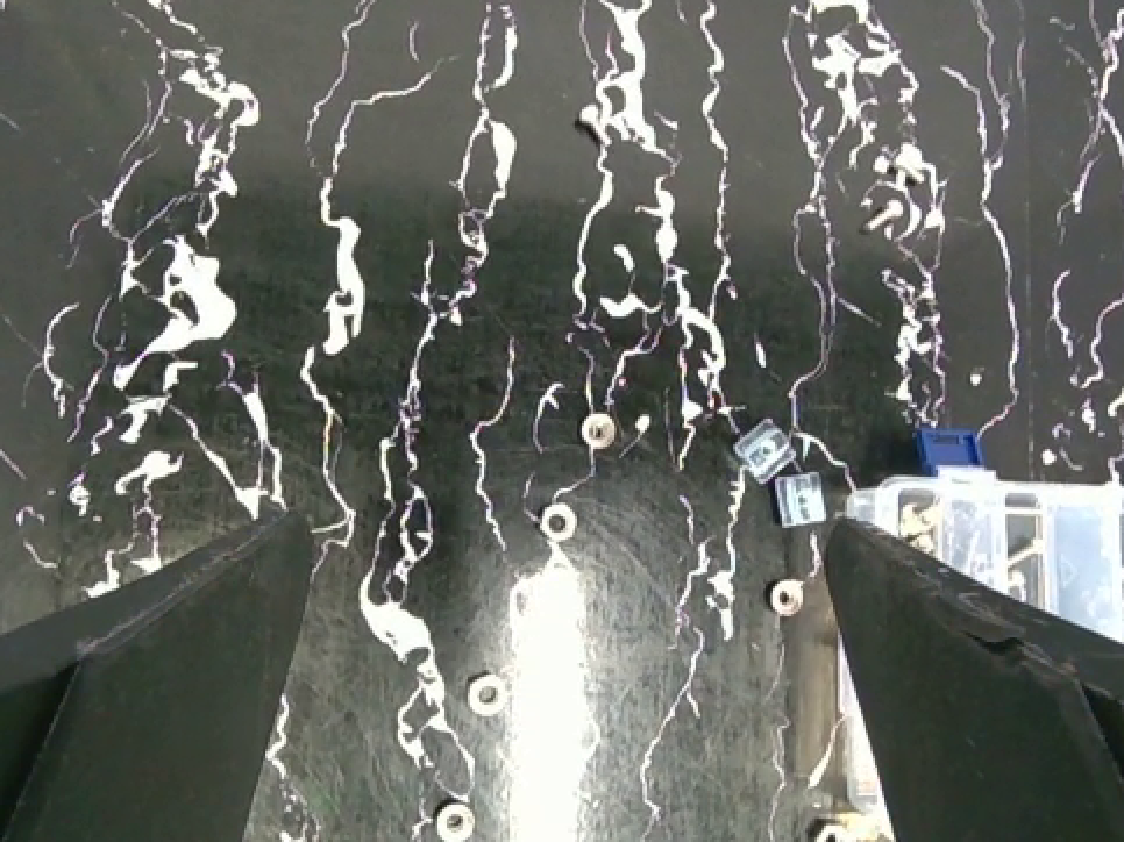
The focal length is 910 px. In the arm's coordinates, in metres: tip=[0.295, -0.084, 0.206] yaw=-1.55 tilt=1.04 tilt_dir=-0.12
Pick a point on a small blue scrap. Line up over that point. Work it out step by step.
Small blue scrap: pixel (941, 447)
Spot straight below the gripper: (451, 553)
Offset right in the picture ≈ 0.196 m
Offset up in the picture ≈ 0.044 m
Picture right, in the arm's axes = (cos(yaw), sin(yaw)) = (cos(-1.55), sin(-1.55)) = (0.021, -1.000)
Picture up, in the arm's axes = (-sin(yaw), cos(yaw)) = (1.000, 0.021)
Move = offset right × picture right + offset up × picture up = 0.196 × (0.021, -1.000) + 0.044 × (1.000, 0.021) = (0.048, -0.195) m
New position = tip + move = (0.295, -0.084) + (0.048, -0.195) = (0.343, -0.279) m
Length of the move = √(0.048² + (-0.195)²) = 0.201 m
Already lined up (within 0.02 m)? 0.201 ≥ 0.02, so no
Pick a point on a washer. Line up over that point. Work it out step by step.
Washer: pixel (454, 819)
Spot straight below the gripper: (451, 553)
Offset right in the picture ≈ 0.004 m
Offset up in the picture ≈ -0.096 m
Picture right, in the arm's axes = (cos(yaw), sin(yaw)) = (cos(-1.55), sin(-1.55)) = (0.021, -1.000)
Picture up, in the arm's axes = (-sin(yaw), cos(yaw)) = (1.000, 0.021)
Move = offset right × picture right + offset up × picture up = 0.004 × (0.021, -1.000) + (-0.096) × (1.000, 0.021) = (-0.096, -0.006) m
New position = tip + move = (0.295, -0.084) + (-0.096, -0.006) = (0.199, -0.090) m
Length of the move = √((-0.096)² + (-0.006)²) = 0.096 m
Already lined up (within 0.02 m)? 0.096 ≥ 0.02, so no
